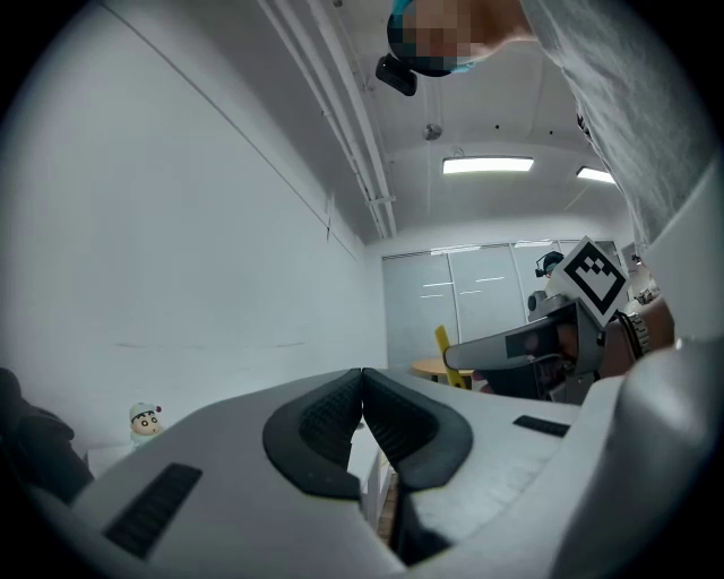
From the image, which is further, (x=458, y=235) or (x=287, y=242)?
(x=458, y=235)

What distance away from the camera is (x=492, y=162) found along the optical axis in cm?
130.5

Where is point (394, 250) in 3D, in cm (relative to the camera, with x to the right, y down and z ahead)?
(52.1, -59.8, 266.6)

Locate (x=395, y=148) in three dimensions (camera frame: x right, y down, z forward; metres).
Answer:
(0.489, -2.021, 2.048)

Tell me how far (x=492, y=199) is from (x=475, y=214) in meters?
0.50

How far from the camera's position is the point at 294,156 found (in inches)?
43.64

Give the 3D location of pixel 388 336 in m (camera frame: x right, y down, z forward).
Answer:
(0.391, 0.708, 2.405)

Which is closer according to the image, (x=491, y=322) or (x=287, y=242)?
(x=287, y=242)

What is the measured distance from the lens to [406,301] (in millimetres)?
2458

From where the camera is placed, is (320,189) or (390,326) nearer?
(320,189)

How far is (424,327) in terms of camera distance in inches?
90.36

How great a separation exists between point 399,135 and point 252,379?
2.97m

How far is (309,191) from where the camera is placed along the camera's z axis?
4.269 feet

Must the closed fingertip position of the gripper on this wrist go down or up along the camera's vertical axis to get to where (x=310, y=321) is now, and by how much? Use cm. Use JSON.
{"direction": "down", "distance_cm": 19.0}

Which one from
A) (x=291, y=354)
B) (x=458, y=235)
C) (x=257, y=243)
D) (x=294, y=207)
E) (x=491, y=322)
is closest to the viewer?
(x=257, y=243)

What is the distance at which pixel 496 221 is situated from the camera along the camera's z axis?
7.453 ft

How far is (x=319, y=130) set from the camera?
153.2 centimetres

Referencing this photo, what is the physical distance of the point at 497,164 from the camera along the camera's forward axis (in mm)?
1311

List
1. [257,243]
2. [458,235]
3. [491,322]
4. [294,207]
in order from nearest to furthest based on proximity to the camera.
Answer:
1. [257,243]
2. [294,207]
3. [491,322]
4. [458,235]

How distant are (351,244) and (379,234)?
30.25 inches

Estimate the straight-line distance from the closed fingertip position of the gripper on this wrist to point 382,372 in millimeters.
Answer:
13

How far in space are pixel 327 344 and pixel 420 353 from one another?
147.3cm

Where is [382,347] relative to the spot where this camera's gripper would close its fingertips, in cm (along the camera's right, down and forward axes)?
(29.6, 80.5, 223.8)

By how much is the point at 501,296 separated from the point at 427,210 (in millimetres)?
1794

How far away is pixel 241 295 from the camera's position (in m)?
0.69

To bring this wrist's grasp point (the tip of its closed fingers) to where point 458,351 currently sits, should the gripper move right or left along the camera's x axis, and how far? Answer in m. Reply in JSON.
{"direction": "right", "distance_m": 0.084}

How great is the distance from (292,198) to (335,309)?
993 millimetres
